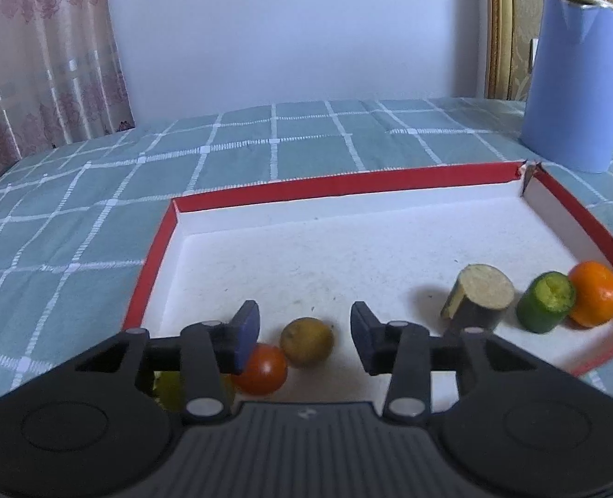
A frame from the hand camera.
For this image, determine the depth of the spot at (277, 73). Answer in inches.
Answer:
38 in
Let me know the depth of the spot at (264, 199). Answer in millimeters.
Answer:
262 mm
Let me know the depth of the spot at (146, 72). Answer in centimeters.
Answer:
100 cm
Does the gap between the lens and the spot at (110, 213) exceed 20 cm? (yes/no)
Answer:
Yes
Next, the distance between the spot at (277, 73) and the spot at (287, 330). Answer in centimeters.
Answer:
98 cm
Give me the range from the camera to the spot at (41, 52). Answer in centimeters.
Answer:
70 cm
